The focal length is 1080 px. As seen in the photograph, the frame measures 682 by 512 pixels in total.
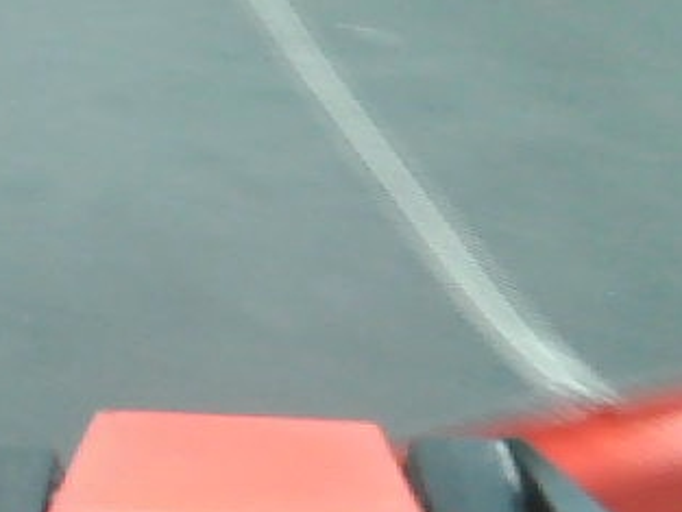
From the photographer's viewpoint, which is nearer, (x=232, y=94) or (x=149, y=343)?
(x=149, y=343)

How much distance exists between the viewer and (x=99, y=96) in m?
0.753

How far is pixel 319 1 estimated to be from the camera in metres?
0.901

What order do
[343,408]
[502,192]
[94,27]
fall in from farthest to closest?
[94,27], [502,192], [343,408]

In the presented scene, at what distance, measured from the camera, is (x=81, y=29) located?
2.766 ft

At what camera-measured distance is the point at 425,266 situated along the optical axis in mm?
602

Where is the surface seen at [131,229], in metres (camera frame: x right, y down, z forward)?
(-0.121, -0.015, 0.618)

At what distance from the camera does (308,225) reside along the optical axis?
628 mm

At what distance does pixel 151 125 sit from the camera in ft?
2.365

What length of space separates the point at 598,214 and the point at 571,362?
14.0 centimetres

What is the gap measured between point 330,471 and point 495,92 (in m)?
0.698

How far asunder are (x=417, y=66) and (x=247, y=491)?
2.412 feet

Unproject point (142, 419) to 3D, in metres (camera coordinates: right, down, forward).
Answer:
(-0.020, 0.017, 0.109)

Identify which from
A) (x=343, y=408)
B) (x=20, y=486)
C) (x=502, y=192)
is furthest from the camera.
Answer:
(x=502, y=192)

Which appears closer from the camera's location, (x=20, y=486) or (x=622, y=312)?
(x=20, y=486)

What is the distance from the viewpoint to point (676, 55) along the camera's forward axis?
0.836m

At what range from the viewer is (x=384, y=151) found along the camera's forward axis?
70.2 centimetres

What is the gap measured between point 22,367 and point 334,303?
0.536 feet

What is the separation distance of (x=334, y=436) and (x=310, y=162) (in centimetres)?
58.6

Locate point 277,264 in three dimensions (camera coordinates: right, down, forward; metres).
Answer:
(-0.035, 0.005, 0.595)

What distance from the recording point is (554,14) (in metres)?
0.893

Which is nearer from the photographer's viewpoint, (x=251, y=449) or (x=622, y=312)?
(x=251, y=449)

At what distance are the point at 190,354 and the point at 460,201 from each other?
21.0cm
